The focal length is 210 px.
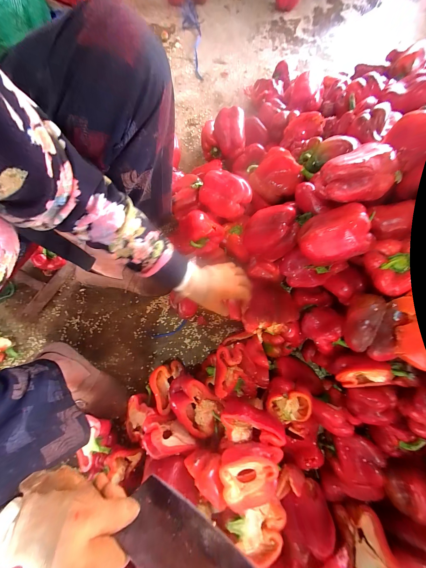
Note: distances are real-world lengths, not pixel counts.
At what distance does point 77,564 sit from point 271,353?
40.5 cm

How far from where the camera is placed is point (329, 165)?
35.1 centimetres

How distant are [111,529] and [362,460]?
0.487 metres

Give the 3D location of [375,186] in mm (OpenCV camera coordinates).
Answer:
(267, -159, 337)

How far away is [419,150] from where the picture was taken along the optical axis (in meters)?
0.384

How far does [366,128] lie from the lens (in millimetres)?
424

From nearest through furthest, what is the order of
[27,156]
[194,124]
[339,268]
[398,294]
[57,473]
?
[27,156]
[57,473]
[398,294]
[339,268]
[194,124]

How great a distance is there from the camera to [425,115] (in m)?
0.337

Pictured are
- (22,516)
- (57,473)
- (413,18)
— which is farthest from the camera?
(413,18)

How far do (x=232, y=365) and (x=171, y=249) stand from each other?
285mm

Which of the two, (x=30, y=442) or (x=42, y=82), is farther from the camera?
(x=30, y=442)

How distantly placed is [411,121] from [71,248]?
2.093 feet

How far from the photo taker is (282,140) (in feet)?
1.812

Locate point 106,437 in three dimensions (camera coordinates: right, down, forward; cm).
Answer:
(-22.5, 32.6, 43.5)

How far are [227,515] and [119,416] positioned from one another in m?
0.287

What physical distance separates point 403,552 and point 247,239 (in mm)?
652

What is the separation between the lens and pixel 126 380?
515 mm

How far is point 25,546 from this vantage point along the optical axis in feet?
0.664

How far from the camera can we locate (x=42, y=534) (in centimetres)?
20.8

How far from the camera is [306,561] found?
1.196 ft

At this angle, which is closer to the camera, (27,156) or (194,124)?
(27,156)

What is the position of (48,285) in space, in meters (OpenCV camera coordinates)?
(-0.422, 0.004, 0.527)

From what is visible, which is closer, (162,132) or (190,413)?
(162,132)
